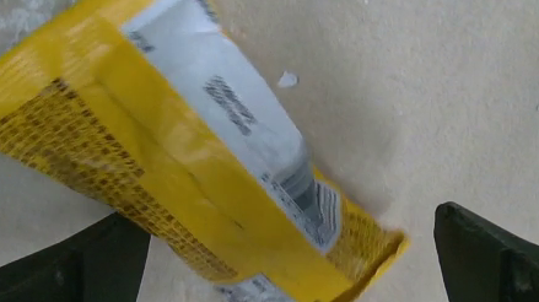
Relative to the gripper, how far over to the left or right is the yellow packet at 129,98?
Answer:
0.04 m left
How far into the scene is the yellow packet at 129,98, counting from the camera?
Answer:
~0.11 m
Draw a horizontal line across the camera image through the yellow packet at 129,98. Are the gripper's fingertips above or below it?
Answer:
below
